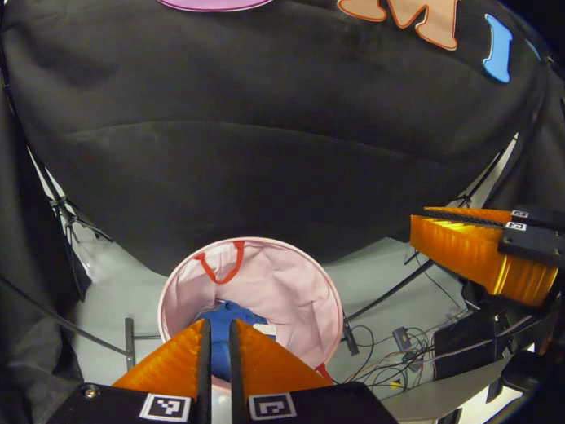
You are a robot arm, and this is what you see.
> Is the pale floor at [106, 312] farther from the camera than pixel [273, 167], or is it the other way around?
That would be the pale floor at [106, 312].
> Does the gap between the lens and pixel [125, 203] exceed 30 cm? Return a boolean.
true
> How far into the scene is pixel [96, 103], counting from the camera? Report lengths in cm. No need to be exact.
It's 38 cm away.
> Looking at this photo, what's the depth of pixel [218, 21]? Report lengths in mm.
About 308 mm from the camera.
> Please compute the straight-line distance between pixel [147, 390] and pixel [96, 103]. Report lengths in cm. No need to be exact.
About 54 cm.
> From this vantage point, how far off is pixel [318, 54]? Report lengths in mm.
Pixel [318, 54] sits about 384 mm away.
